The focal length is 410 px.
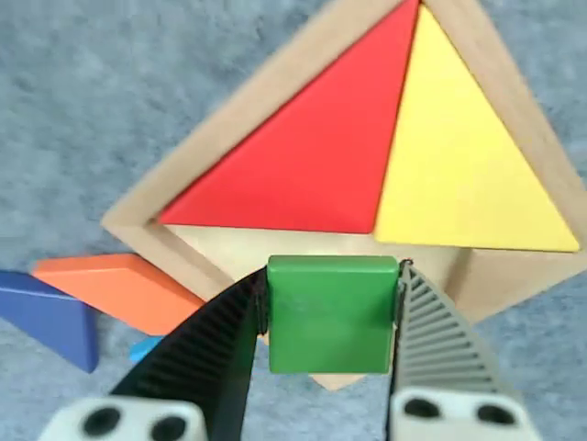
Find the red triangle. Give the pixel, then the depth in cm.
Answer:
(312, 156), 11.5 cm

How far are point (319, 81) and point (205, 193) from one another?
4.6 cm

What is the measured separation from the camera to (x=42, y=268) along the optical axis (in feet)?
0.469

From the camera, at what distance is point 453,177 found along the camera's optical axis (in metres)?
0.118

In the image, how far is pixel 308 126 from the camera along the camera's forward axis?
0.110 metres

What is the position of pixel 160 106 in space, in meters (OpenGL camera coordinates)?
(-0.038, 0.032, -0.118)

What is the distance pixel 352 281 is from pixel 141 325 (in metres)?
0.087

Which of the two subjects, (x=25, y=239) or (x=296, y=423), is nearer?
(x=25, y=239)

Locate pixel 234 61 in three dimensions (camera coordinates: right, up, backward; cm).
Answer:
(-1.6, 4.2, -11.0)

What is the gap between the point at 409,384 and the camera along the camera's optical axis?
0.249ft

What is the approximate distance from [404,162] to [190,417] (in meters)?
0.083

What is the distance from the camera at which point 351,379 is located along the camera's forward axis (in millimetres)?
173

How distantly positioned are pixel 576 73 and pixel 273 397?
173mm

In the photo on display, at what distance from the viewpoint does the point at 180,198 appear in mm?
125

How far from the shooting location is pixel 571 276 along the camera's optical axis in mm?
139

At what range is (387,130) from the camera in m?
0.110

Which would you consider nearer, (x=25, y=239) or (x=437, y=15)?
(x=437, y=15)

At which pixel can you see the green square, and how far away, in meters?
[330, 317], 0.116 meters

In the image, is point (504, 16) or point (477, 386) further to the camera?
point (504, 16)
